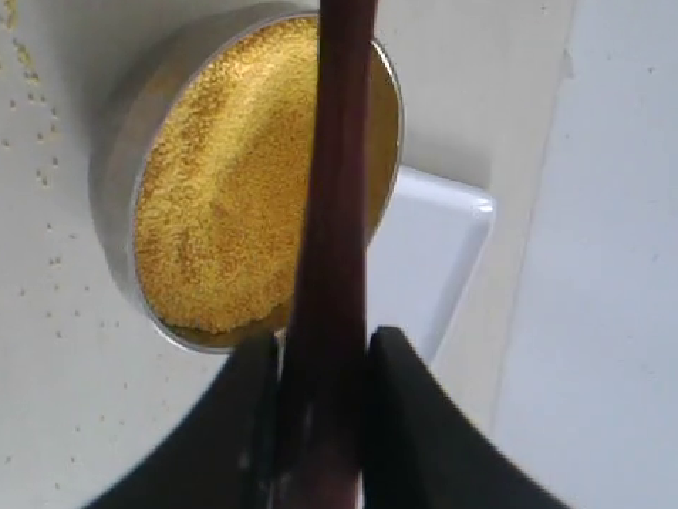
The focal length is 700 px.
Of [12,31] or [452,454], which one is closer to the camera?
[452,454]

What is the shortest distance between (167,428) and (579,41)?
0.41 m

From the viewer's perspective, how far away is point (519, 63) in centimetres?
50.4

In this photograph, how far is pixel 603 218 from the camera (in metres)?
0.58

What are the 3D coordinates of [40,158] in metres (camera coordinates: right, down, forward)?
(-0.112, -0.036, 0.261)

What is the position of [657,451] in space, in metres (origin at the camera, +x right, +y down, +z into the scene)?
(0.271, 0.166, 0.625)

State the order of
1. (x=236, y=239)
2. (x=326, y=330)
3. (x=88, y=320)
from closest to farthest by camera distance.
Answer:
1. (x=326, y=330)
2. (x=236, y=239)
3. (x=88, y=320)

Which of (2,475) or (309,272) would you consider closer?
(309,272)

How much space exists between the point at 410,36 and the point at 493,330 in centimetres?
35.8

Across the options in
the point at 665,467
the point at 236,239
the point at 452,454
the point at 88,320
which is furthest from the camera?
the point at 665,467

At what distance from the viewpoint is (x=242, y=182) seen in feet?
0.97

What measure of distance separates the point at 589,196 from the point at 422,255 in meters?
0.17

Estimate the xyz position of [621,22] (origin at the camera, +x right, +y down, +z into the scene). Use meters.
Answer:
(0.209, -0.172, 0.513)

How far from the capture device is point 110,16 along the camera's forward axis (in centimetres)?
25.7

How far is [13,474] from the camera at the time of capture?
0.32 metres

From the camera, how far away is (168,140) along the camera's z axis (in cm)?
23.9

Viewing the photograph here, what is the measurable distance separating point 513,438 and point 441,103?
42.8 centimetres

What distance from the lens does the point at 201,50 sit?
22.2 cm

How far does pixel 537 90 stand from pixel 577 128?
2.11 inches

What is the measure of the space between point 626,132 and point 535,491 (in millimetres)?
521

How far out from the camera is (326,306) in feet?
0.34

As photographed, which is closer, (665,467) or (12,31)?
(12,31)

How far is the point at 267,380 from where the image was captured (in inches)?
3.85
